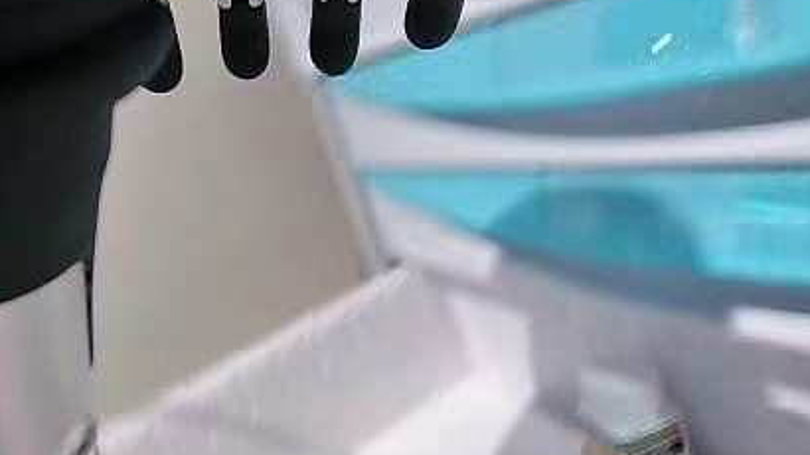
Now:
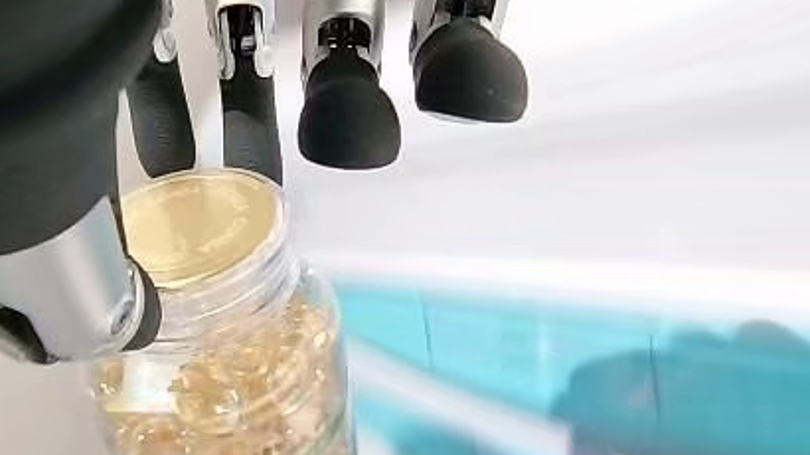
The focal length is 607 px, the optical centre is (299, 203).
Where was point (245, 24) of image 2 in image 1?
on the gripper
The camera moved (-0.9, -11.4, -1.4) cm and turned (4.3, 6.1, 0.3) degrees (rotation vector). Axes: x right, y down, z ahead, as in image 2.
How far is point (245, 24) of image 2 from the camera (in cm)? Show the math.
Match in image 1: it moves with the camera, so can't triangulate
Depth ≈ 13.5 cm
